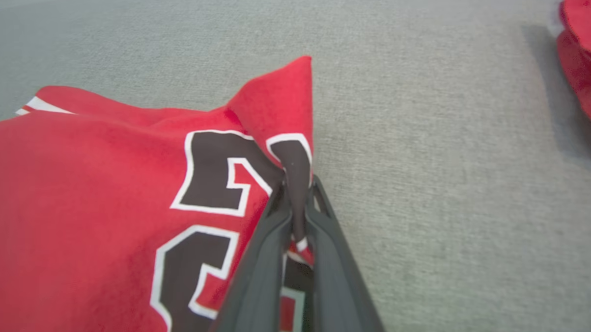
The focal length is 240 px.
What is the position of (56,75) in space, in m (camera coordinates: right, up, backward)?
(-0.217, 0.082, -0.213)

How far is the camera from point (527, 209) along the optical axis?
0.115m

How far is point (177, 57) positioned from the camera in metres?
0.203

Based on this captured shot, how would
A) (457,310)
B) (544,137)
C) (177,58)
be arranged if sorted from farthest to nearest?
1. (177,58)
2. (544,137)
3. (457,310)

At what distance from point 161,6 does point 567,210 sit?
384mm

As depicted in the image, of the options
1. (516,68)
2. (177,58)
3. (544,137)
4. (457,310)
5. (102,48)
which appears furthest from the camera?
(102,48)

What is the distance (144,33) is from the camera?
23.3cm

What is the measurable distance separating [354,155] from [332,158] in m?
0.013

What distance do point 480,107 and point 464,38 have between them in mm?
75

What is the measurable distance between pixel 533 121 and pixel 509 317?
11.6cm

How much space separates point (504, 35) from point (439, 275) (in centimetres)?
20.3

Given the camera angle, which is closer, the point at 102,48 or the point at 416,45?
the point at 416,45

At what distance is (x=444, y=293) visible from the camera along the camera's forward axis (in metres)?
0.102

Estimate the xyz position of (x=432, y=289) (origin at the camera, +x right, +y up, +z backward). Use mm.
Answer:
(61, -55, -103)

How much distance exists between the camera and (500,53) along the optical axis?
0.562ft

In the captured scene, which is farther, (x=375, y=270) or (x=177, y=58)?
(x=177, y=58)

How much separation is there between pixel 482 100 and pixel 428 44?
64mm

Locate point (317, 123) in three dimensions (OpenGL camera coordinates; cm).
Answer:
(1.4, 2.7, -15.1)

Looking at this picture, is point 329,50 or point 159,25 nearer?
point 329,50

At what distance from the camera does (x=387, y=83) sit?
0.536ft

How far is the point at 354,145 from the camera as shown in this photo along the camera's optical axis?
141 millimetres

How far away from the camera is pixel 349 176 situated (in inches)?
5.20

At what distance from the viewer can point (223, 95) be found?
17.3cm
